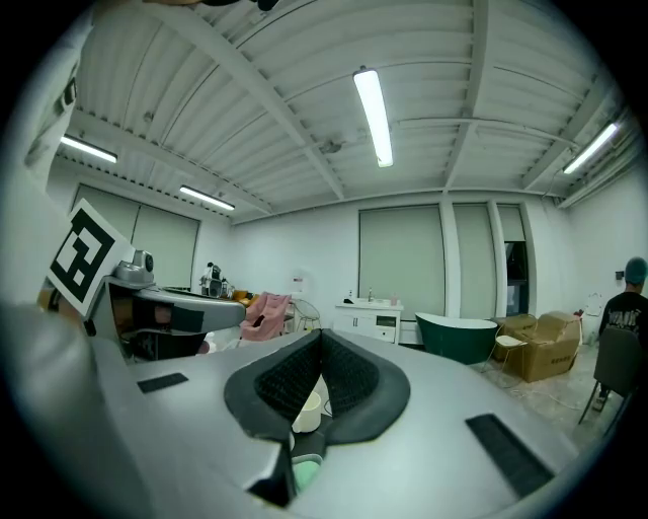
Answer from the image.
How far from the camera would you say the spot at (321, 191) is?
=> 2909 mm
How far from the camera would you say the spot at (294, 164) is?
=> 2163 mm
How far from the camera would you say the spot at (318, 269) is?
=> 3036 mm
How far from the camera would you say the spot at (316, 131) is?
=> 1542 mm
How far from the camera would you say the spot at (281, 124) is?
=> 1239 mm
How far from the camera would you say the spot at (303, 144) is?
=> 1534 mm
